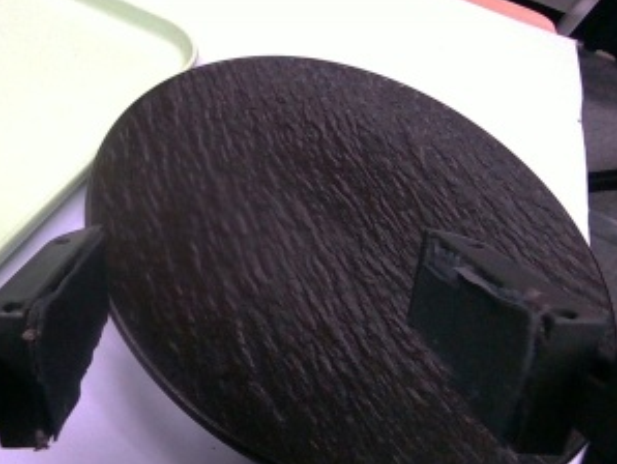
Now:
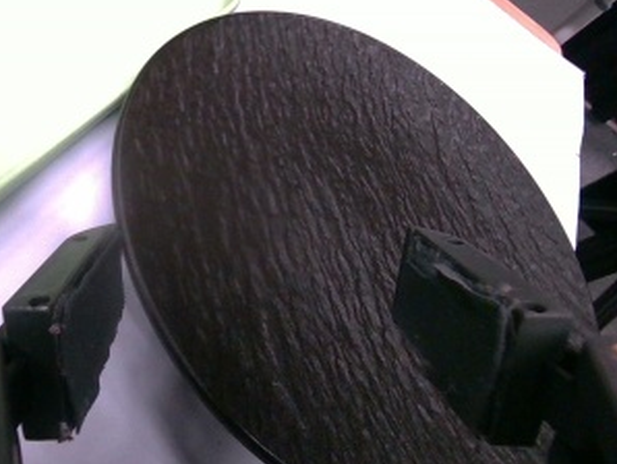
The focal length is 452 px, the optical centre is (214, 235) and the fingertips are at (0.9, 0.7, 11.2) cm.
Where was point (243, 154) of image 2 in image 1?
[211, 187]
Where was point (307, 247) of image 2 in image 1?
[281, 258]
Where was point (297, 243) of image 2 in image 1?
[270, 256]
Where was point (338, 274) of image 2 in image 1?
[315, 278]
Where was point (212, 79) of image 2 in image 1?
[174, 129]
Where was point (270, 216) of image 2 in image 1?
[241, 237]
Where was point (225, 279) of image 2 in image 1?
[198, 298]
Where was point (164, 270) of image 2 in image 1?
[136, 297]
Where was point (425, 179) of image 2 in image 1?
[399, 175]
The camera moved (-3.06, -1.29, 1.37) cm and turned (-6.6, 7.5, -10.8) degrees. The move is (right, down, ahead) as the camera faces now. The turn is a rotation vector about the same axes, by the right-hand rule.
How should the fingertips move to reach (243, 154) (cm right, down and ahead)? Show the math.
Match in image 1: (211, 187)
Lens distortion: small
With the camera's turn undone = (211, 187) rotated by (6.6, -7.5, 10.8) degrees = (165, 128)
Shift in x = 165 - 243 = -78 px
Pixels from centre = 165 - 214 = -49 px
Depth = (focal length * move right - pixels from centre * move ahead) / shift = (452 * (-3.06) - (-49) * 1.37) / (-78) = (-1383.12 - (-67.13)) / (-78) = -1315.99 / (-78) = 16.9 cm
Right of the camera = (x - centre x) * depth / focal length = (243 - 214) * 16.9 / 452 = 1.1 cm
Down from the camera = (y - centre y) * depth / focal length = (154 - 235) * 16.9 / 452 = -3.0 cm
From the fingertips = (right, down, depth) - fingertips = (1.1, -3.0, 16.9) - (0.9, 0.7, 11.2) = (0.2, -3.7, 5.7) cm
Is that point where the fingertips would close? no
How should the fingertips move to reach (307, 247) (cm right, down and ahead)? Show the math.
Match in image 1: (281, 258)
Lens distortion: small
With the camera's turn undone = (281, 258) rotated by (6.6, -7.5, 10.8) degrees = (221, 213)
Shift in x = 221 - 307 = -86 px
Pixels from centre = 221 - 214 = 7 px
Depth = (focal length * move right - pixels from centre * move ahead) / shift = (452 * (-3.06) - 7 * 1.37) / (-86) = (-1383.12 - 9.59) / (-86) = -1392.71 / (-86) = 16.2 cm
Right of the camera = (x - centre x) * depth / focal length = (307 - 214) * 16.2 / 452 = 3.3 cm
Down from the camera = (y - centre y) * depth / focal length = (247 - 235) * 16.2 / 452 = 0.4 cm
From the fingertips = (right, down, depth) - fingertips = (3.3, 0.4, 16.2) - (0.9, 0.7, 11.2) = (2.4, -0.3, 5.0) cm
Is that point where the fingertips would close? no
